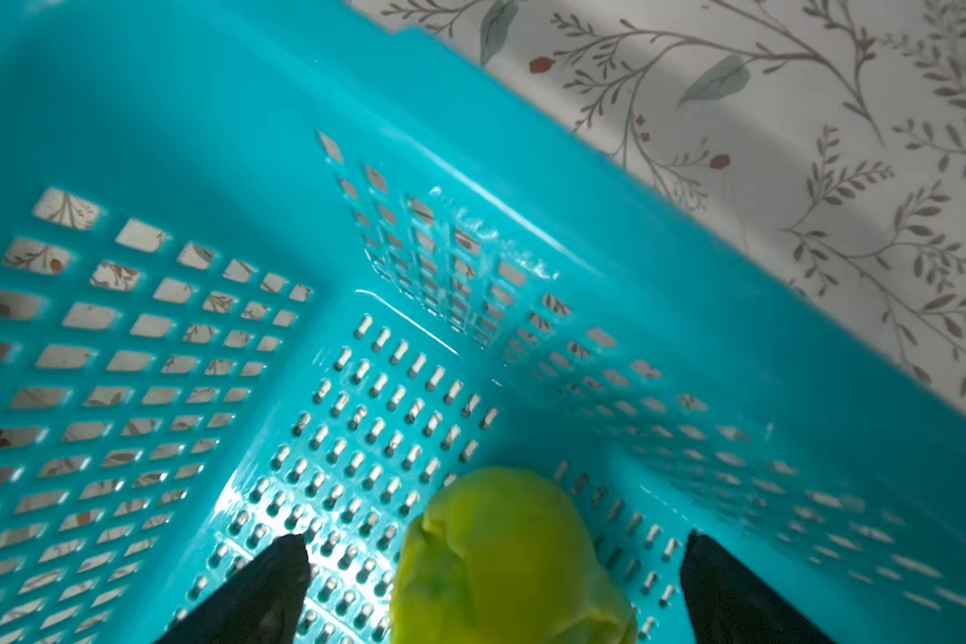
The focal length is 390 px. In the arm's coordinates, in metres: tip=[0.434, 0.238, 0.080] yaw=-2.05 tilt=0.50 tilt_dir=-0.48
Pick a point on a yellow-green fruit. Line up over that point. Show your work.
Yellow-green fruit: pixel (510, 612)
Where the gripper would land: (492, 472)
Gap right in the picture ≈ 0.005 m
Gap up in the picture ≈ -0.016 m
Picture right, in the arm's axes = (cos(yaw), sin(yaw)) = (cos(-2.05), sin(-2.05)) = (-0.461, -0.887)
Picture up, in the arm's axes = (-sin(yaw), cos(yaw)) = (0.887, -0.461)
Move = gap right * picture right + gap up * picture up = 0.005 * (-0.461, -0.887) + (-0.016) * (0.887, -0.461) = (-0.016, 0.003) m
Target = tip + move = (0.434, 0.238) + (-0.016, 0.003) = (0.418, 0.241) m
Distance to move = sqrt((-0.016)^2 + 0.003^2) = 0.016 m
Lined up before moving (within 0.02 m)? 0.016 < 0.02, so yes
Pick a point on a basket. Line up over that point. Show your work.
Basket: pixel (318, 286)
Where the gripper would land: (492, 472)
Gap right in the picture ≈ -0.066 m
Gap up in the picture ≈ 0.071 m
Picture right, in the arm's axes = (cos(yaw), sin(yaw)) = (cos(-2.05), sin(-2.05)) = (-0.461, -0.887)
Picture up, in the arm's axes = (-sin(yaw), cos(yaw)) = (0.887, -0.461)
Move = gap right * picture right + gap up * picture up = -0.066 * (-0.461, -0.887) + 0.071 * (0.887, -0.461) = (0.093, 0.026) m
Target = tip + move = (0.434, 0.238) + (0.093, 0.026) = (0.527, 0.264) m
Distance to move = sqrt(0.093^2 + 0.026^2) = 0.097 m
Lined up before moving (within 0.02 m)? 0.097 >= 0.02, so no
